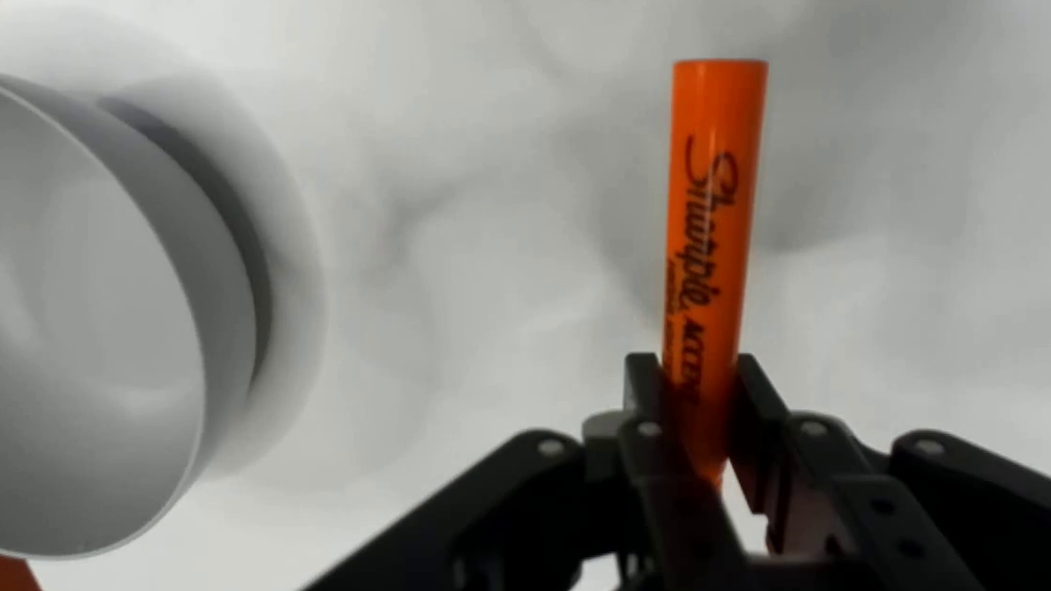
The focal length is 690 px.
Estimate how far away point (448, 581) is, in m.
0.090
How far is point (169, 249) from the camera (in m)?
0.207
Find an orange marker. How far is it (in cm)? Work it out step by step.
Location: (714, 219)
Edge pixels: (666, 268), (744, 275)
Apparent size = sqrt((744 - 666)^2 + (275 - 268)^2) = 78 px
Actual size ≈ 1.6 cm
Depth = focal length * actual size / apparent size = 690 * 1.6 / 78 = 14.2 cm
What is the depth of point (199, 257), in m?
0.221
